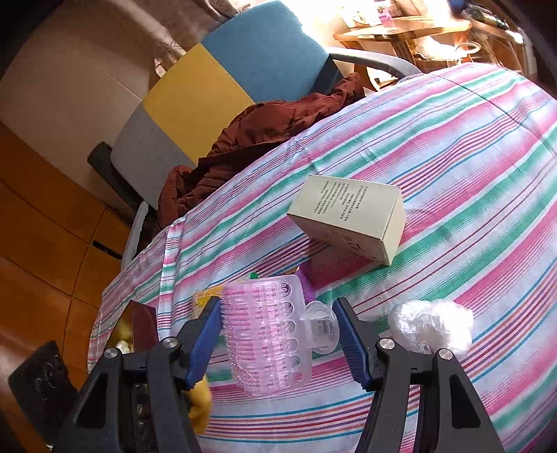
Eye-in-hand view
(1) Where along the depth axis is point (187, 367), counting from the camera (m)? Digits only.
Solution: 0.065
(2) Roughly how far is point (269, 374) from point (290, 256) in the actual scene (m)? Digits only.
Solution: 0.159
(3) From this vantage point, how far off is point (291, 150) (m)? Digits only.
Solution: 0.338
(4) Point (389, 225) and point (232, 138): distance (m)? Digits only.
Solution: 0.458
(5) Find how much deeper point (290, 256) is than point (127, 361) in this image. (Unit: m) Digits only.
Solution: 0.183
